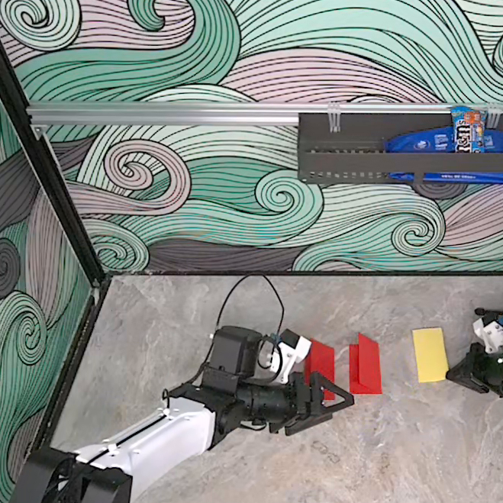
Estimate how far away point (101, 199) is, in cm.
114.2
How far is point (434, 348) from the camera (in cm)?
110.5
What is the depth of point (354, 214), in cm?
116.4
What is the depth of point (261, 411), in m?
0.761
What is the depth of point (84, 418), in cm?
100.4
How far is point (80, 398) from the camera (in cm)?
102.9
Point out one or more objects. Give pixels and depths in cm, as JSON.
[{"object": "blue snack packet", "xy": [468, 131], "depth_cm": 91.7}]
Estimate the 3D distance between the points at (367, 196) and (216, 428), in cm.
63.5
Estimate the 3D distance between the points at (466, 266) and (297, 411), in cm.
66.6
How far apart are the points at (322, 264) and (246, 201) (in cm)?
22.8
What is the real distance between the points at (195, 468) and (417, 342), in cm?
48.2
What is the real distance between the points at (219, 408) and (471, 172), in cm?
56.1
